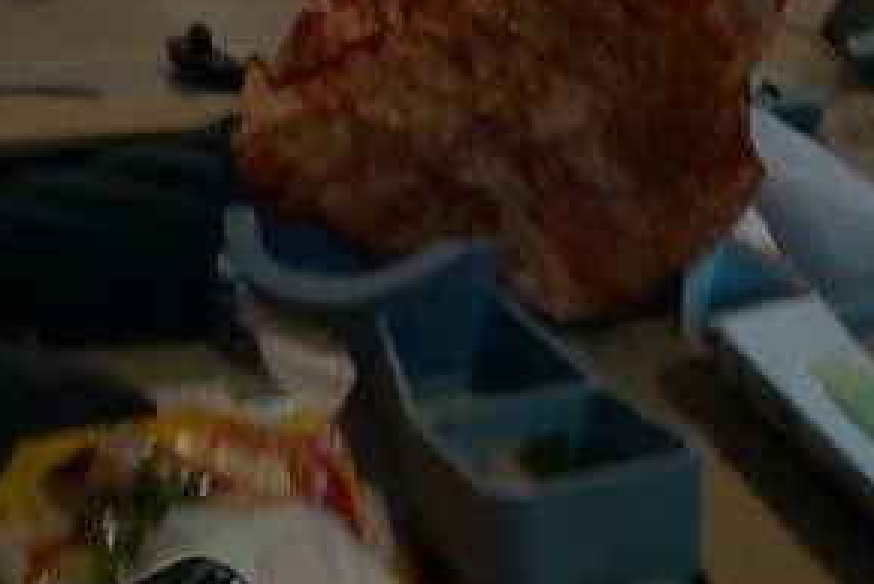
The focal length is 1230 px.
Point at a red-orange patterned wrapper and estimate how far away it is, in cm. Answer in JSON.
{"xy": [533, 65], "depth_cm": 30.6}
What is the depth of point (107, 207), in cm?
29.2
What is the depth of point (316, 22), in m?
0.357
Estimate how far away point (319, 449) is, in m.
0.236
